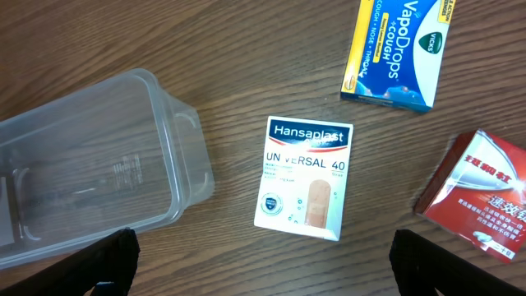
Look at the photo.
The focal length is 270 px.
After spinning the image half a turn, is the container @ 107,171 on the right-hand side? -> yes
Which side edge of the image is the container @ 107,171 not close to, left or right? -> right
